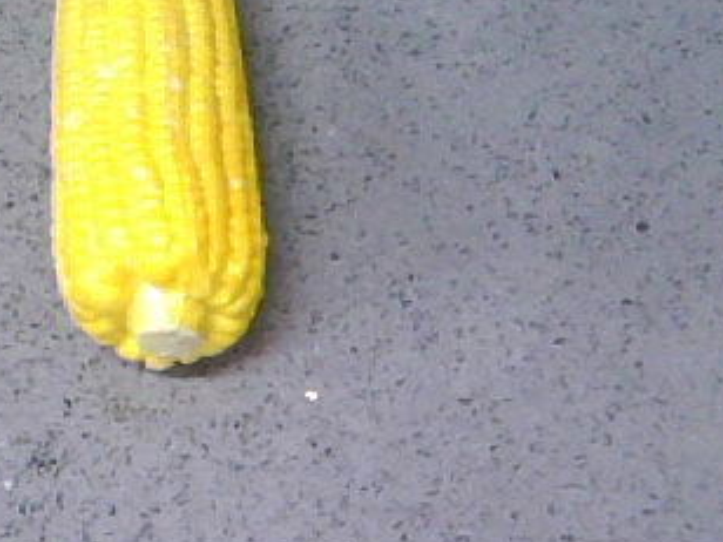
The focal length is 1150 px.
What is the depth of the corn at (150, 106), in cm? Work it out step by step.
Physical size ≈ 4.9 cm
Edge pixels: (51, 108), (251, 104)
Size in pixels = √((251 − 51)² + (108 − 104)²) = 200 px
Depth = focal length × physical size ÷ size in pixels = 1150 × 4.9 ÷ 200 = 28.2 cm
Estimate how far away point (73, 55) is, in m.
0.286
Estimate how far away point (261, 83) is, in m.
0.334
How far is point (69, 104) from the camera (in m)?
0.279
